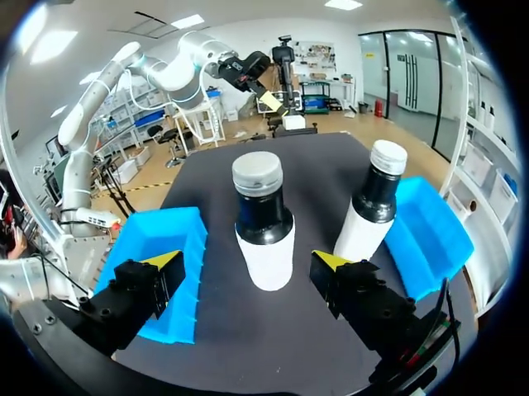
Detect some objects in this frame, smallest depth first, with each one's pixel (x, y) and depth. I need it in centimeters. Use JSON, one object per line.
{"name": "black and white bottle", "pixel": [265, 228], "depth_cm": 15.4}
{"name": "black and white bottle", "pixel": [371, 213], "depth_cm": 15.9}
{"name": "blue plastic bin", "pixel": [145, 235], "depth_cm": 32.9}
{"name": "white plastic bin", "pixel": [126, 172], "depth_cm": 218.8}
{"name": "black office chair", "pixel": [171, 137], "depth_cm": 224.2}
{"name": "white plastic bin", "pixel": [140, 159], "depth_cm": 254.9}
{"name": "white storage shelf", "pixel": [120, 106], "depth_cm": 301.2}
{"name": "red fire extinguisher", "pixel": [378, 103], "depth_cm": 302.5}
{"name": "white plastic bin", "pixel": [155, 98], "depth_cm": 315.7}
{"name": "white plastic bin", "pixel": [143, 102], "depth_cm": 315.9}
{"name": "blue plastic bin", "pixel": [158, 115], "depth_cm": 336.1}

